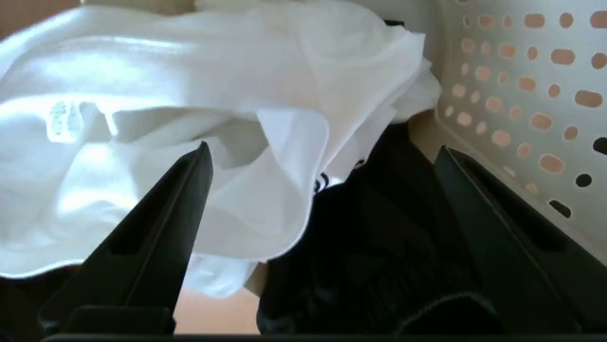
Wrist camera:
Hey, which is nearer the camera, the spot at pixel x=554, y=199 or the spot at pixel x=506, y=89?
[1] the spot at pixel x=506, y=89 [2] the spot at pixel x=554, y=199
2
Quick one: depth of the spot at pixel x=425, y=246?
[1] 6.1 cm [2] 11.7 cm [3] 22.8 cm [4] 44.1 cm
3
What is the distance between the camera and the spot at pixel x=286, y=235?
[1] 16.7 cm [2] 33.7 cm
1
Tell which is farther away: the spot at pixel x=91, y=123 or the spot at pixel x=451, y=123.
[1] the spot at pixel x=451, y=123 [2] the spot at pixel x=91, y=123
1
